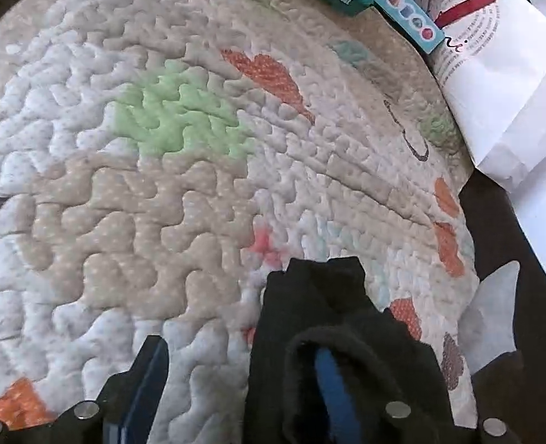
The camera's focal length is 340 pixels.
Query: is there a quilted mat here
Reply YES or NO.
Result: YES
